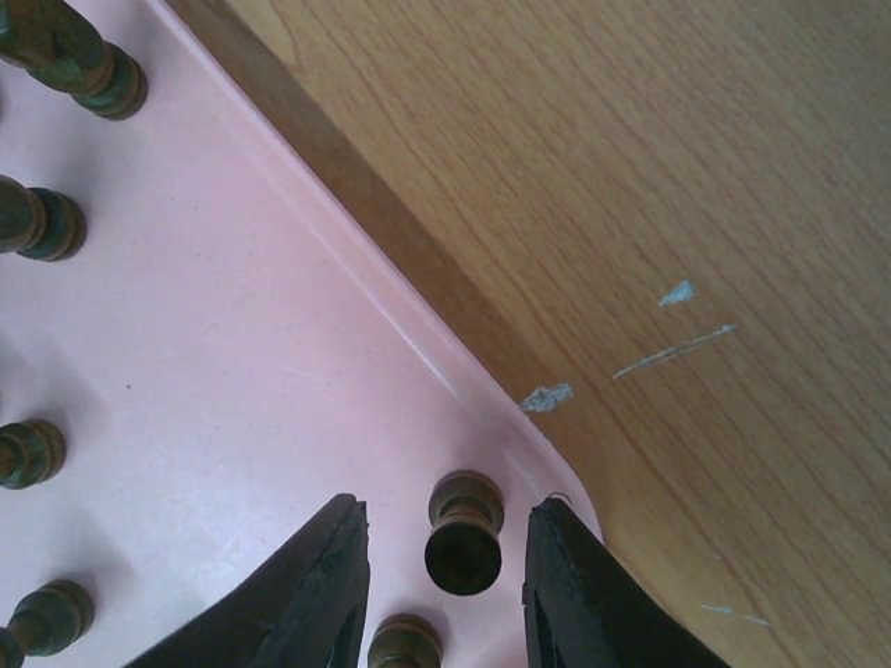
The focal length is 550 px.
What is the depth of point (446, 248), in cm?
12.9
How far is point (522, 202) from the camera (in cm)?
12.7
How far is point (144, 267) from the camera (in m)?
0.13
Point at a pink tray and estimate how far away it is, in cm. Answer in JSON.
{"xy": [237, 365], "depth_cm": 13.0}
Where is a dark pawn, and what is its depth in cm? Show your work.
Pixel: (42, 221)
Edge pixels: (32, 257), (46, 189)
Span in the image = sqrt((46 - 32)**2 + (257 - 189)**2) = 69 px
Physical span ~ 1.6 cm
Depth = focal length * physical span / span in the image = 550 * 1.6 / 69 = 12.8 cm
